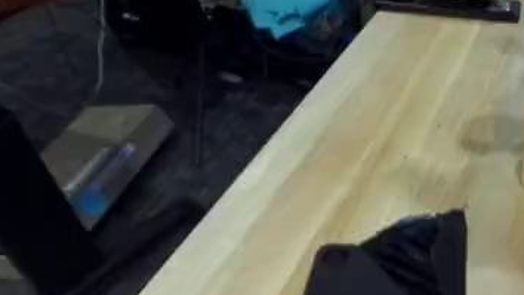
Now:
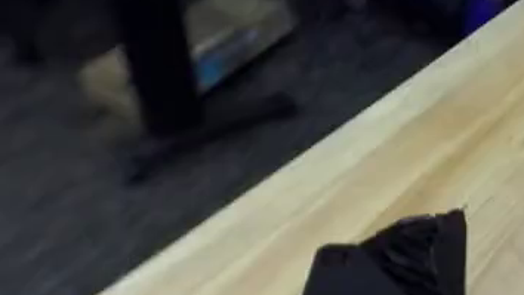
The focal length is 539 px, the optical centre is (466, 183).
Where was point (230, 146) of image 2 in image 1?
[141, 271]
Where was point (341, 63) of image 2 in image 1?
[234, 145]
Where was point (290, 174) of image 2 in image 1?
[162, 284]
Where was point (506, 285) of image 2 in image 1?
out of view
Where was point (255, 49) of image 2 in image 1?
[137, 163]
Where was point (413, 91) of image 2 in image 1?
[285, 142]
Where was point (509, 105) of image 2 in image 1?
[395, 123]
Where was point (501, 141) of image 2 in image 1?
[397, 162]
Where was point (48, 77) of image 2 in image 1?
out of view
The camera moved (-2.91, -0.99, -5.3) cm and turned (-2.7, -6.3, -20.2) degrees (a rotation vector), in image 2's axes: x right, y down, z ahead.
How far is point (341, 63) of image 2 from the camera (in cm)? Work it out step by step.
In image 1: (234, 145)
Lens distortion: small
With the camera's turn undone = (234, 145) rotated by (2.7, 6.3, 20.2) degrees = (329, 56)
Disparity in x = 329 − 341 = -12 px
Pixels from centre = 329 − 466 = -137 px
Depth = (focal length × move right − pixels from centre × move ahead) / disparity = (539 × (-2.91) − (-137) × (-5.3)) / (-12) = (-1568.49 − 726.1) / (-12) = -2294.59 / (-12) = 191.2 cm
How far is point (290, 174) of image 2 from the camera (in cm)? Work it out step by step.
In image 1: (162, 284)
Lens distortion: small
With the camera's turn undone = (162, 284) rotated by (2.7, 6.3, 20.2) degrees = (225, 159)
Disparity in x = 225 − 290 = -65 px
Pixels from centre = 225 − 466 = -241 px
Depth = (focal length × move right − pixels from centre × move ahead) / disparity = (539 × (-2.91) − (-241) × (-5.3)) / (-65) = (-1568.49 − 1277.3) / (-65) = -2845.79 / (-65) = 43.8 cm
